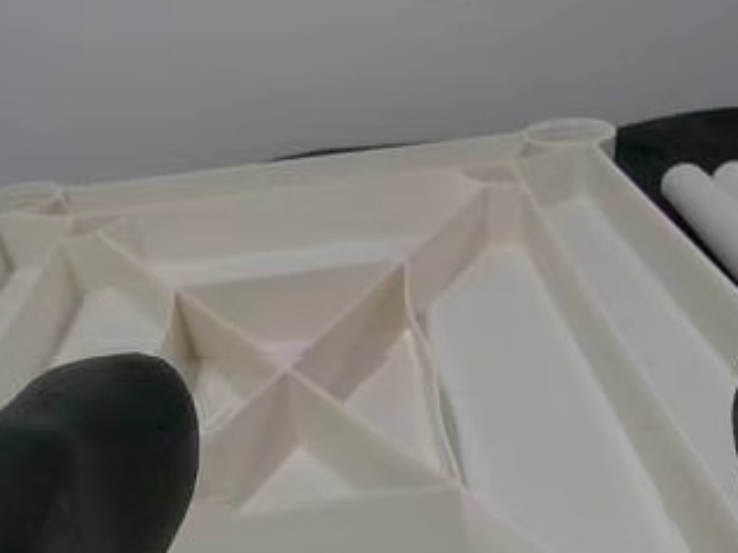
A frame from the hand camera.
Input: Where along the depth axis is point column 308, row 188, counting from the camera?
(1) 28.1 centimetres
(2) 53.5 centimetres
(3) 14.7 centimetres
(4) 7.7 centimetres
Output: 2
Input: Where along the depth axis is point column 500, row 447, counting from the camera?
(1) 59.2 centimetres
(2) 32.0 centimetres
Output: 2
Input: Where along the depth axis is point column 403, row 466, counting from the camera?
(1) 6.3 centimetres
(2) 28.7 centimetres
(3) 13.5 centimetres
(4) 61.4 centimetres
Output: 2
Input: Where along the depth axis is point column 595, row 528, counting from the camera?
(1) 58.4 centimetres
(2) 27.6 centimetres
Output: 2
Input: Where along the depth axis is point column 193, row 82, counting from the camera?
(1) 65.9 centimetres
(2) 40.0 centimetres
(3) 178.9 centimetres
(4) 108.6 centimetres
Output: 1
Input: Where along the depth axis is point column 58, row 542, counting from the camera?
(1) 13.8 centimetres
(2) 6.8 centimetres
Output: 2
